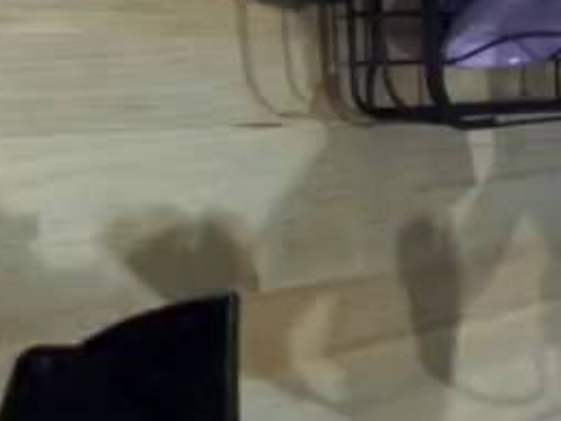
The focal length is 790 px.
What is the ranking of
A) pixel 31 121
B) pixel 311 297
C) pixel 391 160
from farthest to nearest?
pixel 391 160, pixel 311 297, pixel 31 121

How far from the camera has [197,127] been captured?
1.364ft

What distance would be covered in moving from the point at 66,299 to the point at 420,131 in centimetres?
25.1

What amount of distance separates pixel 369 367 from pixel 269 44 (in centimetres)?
20.1

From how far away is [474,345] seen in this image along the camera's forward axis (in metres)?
0.542

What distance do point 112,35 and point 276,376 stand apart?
0.203 meters

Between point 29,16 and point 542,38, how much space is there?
30.5 centimetres

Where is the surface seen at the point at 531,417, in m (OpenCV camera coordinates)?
(0.182, 0.151, 0.578)

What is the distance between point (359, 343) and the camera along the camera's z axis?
1.579 ft

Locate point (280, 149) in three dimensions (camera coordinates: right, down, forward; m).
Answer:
(0.000, -0.034, 0.446)

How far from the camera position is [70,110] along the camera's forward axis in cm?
37.6

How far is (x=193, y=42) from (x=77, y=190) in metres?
0.100

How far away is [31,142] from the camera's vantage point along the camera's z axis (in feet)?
1.197

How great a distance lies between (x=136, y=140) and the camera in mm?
396

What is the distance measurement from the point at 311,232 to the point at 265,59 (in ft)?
0.327

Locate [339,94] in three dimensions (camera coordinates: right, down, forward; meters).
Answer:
(0.034, -0.067, 0.472)

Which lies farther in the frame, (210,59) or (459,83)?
(459,83)

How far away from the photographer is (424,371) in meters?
0.514

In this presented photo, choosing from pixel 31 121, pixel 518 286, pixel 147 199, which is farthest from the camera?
pixel 518 286

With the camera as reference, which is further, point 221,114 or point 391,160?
point 391,160

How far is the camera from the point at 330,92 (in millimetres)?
467

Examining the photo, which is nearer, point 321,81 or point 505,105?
point 505,105

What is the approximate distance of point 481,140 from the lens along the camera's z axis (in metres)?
0.542
